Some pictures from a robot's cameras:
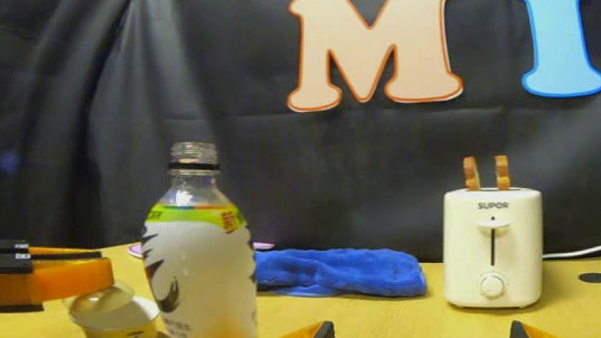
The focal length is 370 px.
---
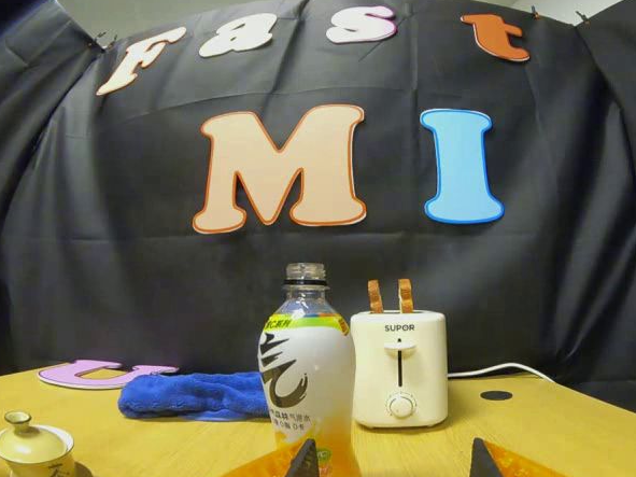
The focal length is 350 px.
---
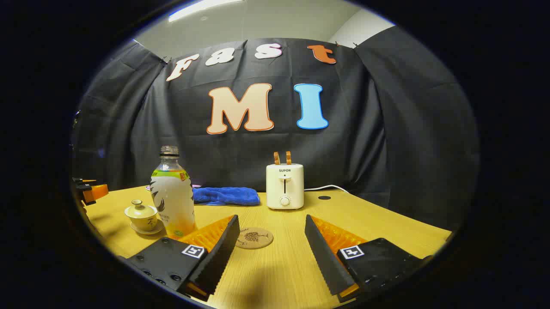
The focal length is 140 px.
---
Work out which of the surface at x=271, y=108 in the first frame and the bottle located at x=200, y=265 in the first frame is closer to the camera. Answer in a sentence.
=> The bottle located at x=200, y=265 in the first frame is nearer the lens.
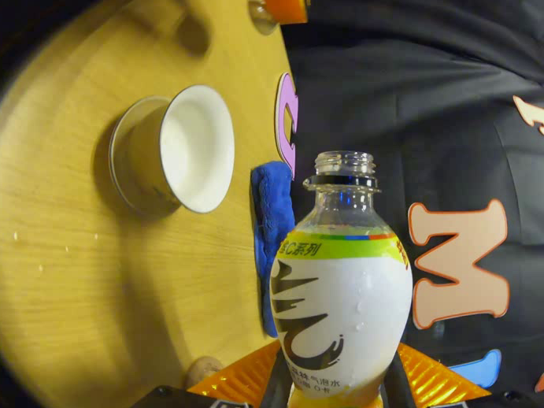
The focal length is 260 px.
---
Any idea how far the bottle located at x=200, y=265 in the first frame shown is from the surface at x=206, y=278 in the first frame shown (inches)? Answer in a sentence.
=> It's about 0.3 inches.
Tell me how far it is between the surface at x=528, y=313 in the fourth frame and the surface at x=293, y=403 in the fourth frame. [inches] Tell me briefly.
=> Roughly 36.8 inches in a straight line.
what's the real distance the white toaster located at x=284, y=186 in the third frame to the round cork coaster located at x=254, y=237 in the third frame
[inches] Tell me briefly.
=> Around 8.9 inches, point to point.
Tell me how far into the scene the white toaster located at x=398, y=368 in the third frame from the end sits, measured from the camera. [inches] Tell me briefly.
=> Roughly 15.9 inches.
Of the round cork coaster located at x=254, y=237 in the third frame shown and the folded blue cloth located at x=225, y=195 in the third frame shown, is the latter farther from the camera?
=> Yes
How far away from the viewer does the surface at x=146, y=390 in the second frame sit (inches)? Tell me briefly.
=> About 18.4 inches.
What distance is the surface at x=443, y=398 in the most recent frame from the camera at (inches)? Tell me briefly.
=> 2.0 inches from the camera.
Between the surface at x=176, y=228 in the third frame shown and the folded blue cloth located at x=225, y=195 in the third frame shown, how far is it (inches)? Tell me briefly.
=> Somewhere around 16.2 inches.
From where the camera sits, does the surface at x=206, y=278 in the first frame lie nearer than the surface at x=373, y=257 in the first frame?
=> Yes
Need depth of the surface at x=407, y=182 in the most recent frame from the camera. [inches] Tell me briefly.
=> Approximately 27.7 inches.
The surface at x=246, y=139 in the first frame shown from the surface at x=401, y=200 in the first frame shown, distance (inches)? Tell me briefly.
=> ~18.1 inches
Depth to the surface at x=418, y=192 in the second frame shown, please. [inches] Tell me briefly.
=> Looks like 32.0 inches.
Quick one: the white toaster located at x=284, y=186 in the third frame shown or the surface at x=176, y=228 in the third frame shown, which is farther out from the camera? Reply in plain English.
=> The white toaster located at x=284, y=186 in the third frame shown, by depth.
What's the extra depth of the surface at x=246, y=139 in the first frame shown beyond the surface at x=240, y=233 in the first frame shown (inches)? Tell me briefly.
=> Approximately 30.9 inches.
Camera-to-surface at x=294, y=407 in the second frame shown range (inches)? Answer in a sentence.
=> It's 7.3 inches away.
